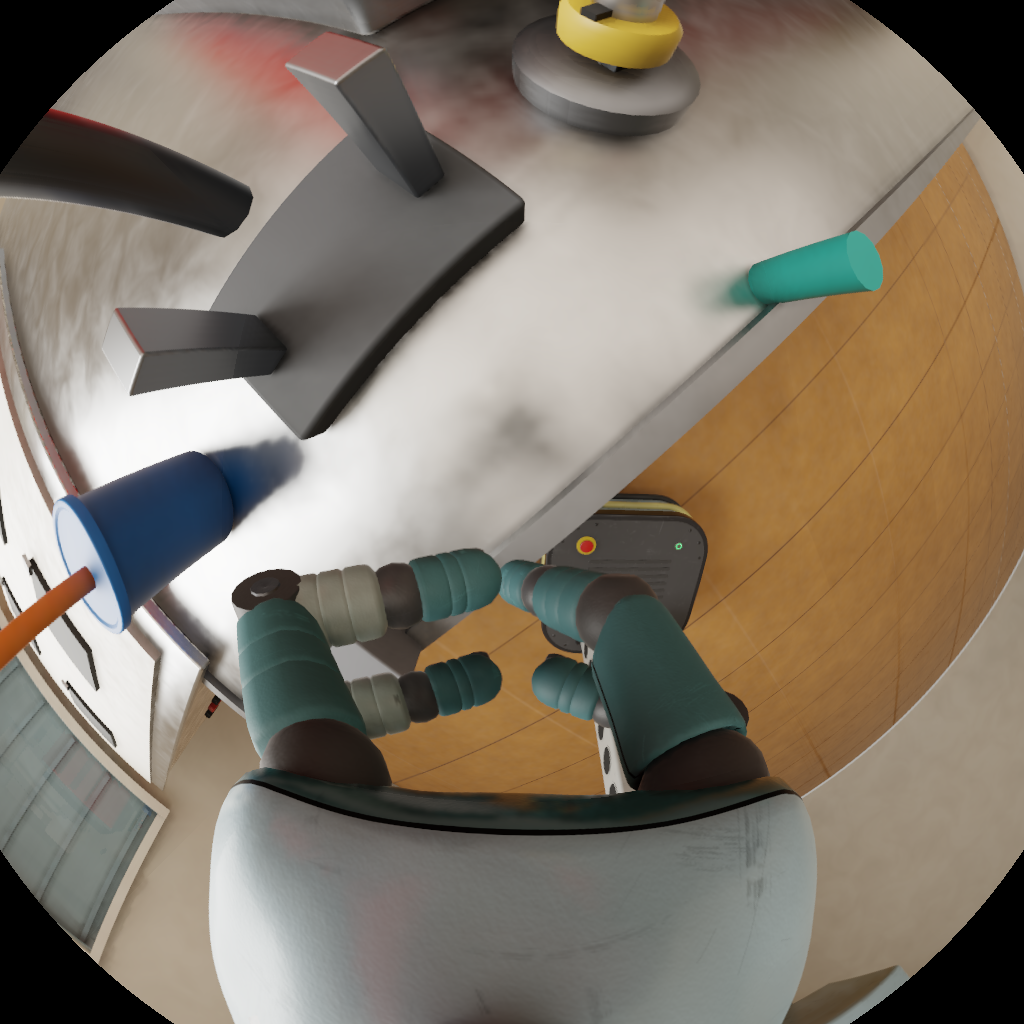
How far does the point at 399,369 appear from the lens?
199 millimetres

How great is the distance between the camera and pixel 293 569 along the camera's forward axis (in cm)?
25.3

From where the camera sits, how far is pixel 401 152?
0.094 m

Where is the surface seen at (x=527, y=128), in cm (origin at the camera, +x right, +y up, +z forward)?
(0.9, 23.4, 13.8)

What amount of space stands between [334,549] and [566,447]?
17.5 centimetres

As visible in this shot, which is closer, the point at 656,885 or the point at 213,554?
the point at 656,885

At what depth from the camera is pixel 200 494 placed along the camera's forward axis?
0.198 meters

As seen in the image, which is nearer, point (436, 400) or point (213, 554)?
point (436, 400)

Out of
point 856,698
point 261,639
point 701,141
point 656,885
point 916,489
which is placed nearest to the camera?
point 656,885

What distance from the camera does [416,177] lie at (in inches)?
4.63

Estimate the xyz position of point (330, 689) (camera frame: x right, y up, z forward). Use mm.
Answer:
(-28, -27, 47)

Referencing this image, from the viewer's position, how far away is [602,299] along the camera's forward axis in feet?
0.594

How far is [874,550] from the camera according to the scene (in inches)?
44.51

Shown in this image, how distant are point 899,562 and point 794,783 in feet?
7.995

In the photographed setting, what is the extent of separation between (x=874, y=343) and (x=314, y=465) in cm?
174.3

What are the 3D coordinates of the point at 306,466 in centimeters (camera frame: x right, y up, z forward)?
(-13.9, 3.1, 22.2)

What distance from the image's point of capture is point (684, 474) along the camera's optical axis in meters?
1.050

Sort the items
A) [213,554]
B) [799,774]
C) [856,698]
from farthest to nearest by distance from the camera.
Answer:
[799,774], [856,698], [213,554]

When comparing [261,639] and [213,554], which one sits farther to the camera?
[213,554]

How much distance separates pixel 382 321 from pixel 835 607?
201.3cm

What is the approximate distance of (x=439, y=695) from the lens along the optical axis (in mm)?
93

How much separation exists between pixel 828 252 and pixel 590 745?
195.5 centimetres

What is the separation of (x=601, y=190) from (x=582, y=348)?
0.341 feet
